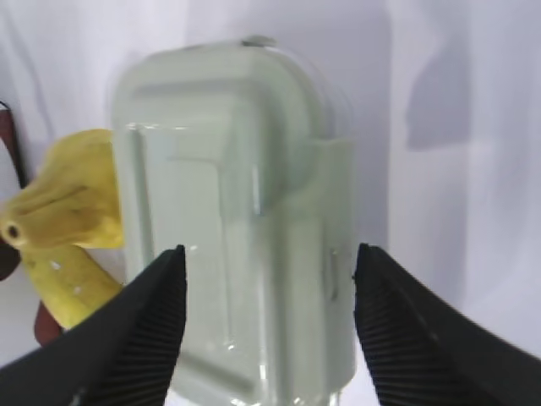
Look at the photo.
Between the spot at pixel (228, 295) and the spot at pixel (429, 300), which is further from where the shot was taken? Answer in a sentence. Comparing how far the spot at pixel (429, 300) and the spot at pixel (228, 295) are from the camera, the farther is the spot at pixel (228, 295).
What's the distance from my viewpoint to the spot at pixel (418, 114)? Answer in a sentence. From where the picture was taken, the spot at pixel (418, 114) is about 0.152 m away.
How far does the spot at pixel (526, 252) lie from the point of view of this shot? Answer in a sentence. The camera is separated from the spot at pixel (526, 252) by 0.142 m.
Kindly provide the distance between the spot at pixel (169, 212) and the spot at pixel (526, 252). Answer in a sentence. Measured in 3D, the distance from the spot at pixel (169, 212) to the spot at pixel (526, 252) is 0.126 m.
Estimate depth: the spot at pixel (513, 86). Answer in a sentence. The spot at pixel (513, 86) is at a depth of 0.134 m.
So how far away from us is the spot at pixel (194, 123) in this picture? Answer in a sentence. The camera depth at the spot at pixel (194, 123) is 0.136 m.
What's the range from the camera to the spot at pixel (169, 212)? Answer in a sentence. The depth of the spot at pixel (169, 212) is 0.154 m.
